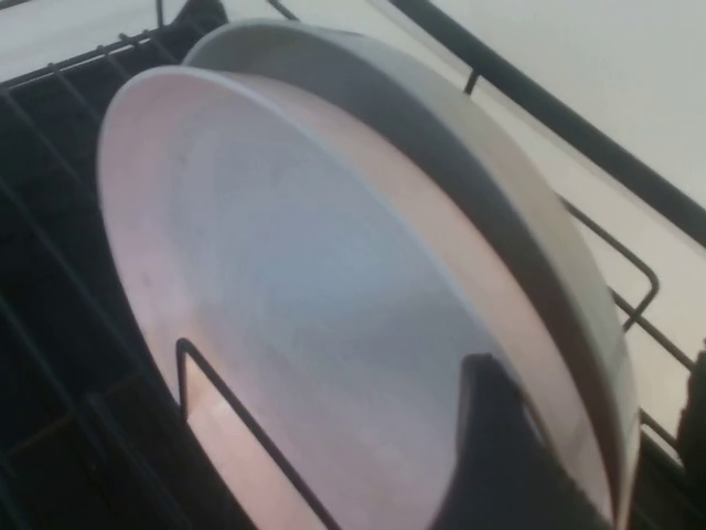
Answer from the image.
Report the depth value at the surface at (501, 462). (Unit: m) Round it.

Roughly 0.07 m.

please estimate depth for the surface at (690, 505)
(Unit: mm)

Roughly 285 mm.

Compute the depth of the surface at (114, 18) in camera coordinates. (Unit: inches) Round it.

Roughly 17 in.

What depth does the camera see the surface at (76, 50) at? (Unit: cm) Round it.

Roughly 42 cm.

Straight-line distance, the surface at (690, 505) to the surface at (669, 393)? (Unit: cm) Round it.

Roughly 5 cm.

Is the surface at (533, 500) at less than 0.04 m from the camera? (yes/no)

No.

